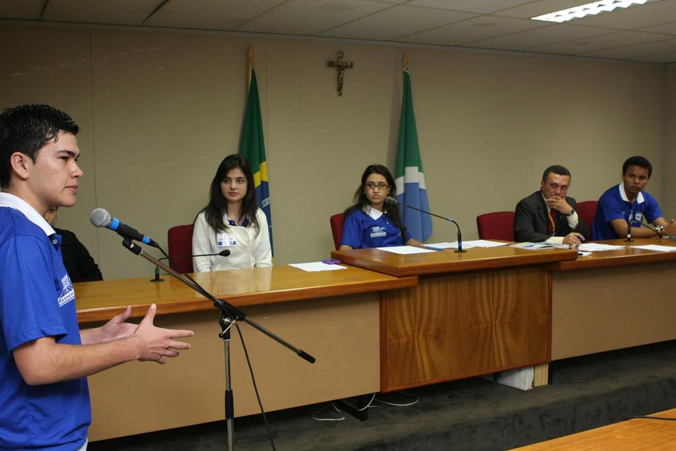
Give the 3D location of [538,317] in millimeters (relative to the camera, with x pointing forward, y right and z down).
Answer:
(3502, 1077, 493)

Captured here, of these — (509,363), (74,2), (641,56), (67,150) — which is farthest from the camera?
(641,56)

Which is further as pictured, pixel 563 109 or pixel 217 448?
pixel 563 109

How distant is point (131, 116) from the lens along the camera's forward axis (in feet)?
16.3

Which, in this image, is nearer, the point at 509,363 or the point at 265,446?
the point at 265,446

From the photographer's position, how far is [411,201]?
5.88m

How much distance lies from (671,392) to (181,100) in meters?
3.94

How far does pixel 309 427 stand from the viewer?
3027 mm

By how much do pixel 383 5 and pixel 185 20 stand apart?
144 centimetres

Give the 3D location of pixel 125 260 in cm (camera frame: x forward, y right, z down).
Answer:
(504, -165, 27)

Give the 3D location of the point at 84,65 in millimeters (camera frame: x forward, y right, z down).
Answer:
(4777, -1857, -1177)

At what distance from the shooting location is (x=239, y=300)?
105 inches

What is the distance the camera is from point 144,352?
1478 mm

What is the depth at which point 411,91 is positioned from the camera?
602 centimetres

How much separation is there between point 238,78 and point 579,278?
3.12 m

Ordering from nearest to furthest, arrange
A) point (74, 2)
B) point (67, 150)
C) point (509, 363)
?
point (67, 150) < point (509, 363) < point (74, 2)

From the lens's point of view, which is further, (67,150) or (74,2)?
(74,2)

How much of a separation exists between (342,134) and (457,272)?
2776 mm

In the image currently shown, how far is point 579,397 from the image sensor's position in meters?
3.38

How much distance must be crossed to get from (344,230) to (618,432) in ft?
9.07

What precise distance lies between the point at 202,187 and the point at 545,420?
3.18m

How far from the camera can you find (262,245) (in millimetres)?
3863

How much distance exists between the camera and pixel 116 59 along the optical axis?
4.88m
